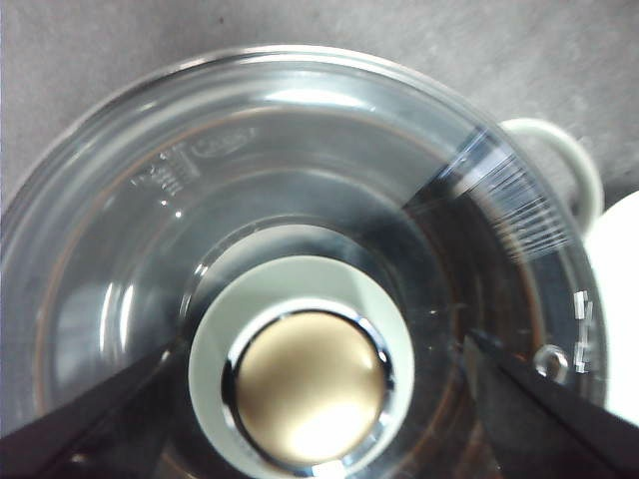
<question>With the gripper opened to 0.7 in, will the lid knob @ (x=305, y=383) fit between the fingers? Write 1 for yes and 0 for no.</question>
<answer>0</answer>
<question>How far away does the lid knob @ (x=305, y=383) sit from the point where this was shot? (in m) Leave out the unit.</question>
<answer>0.116</answer>
